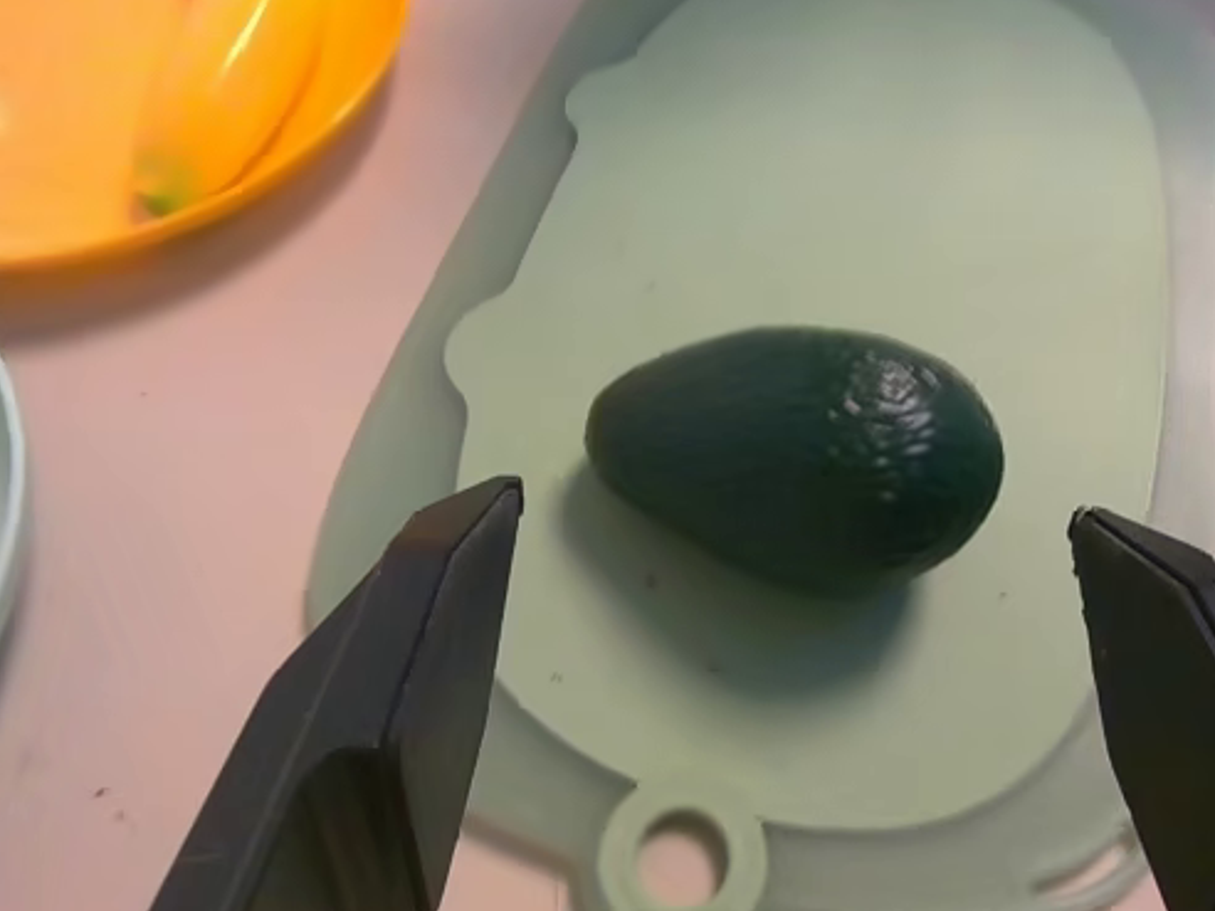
If a cord tied at the lens exactly reached the curved yellow toy banana, would it be too short for the avocado?
A) no B) yes
=> A)
Using a camera frame where z increases straight out from the lens, is the z value of the avocado smaller than that of the curved yellow toy banana?
A) no B) yes
=> B)
Suppose something hits the curved yellow toy banana on the side opposite the avocado. Does the curved yellow toy banana move left or right in the image?
A) left B) right
=> B)
To put the curved yellow toy banana on the opposite side of the avocado in the camera's view, should it be moved left or right?
A) left B) right
=> B)
Reading the image from its top edge downward, does the avocado come after the curved yellow toy banana?
A) no B) yes
=> B)
Scanning the photo from top to bottom, do you reach the curved yellow toy banana after the avocado?
A) yes B) no
=> B)
